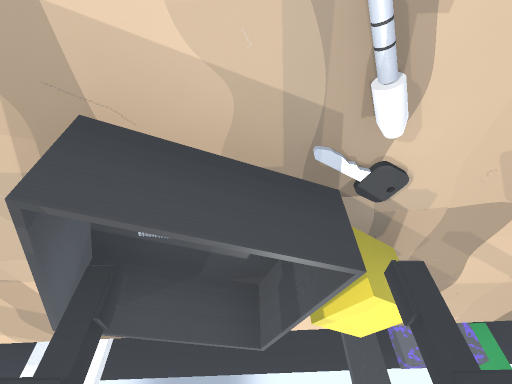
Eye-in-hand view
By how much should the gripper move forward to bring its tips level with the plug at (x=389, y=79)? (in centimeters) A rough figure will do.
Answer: 4
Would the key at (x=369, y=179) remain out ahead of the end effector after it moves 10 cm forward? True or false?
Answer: false
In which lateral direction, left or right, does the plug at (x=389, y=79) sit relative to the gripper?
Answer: right
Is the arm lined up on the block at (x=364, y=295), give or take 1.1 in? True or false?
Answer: false
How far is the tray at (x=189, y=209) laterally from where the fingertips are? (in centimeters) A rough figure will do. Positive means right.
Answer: -2
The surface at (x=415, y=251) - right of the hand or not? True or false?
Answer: true
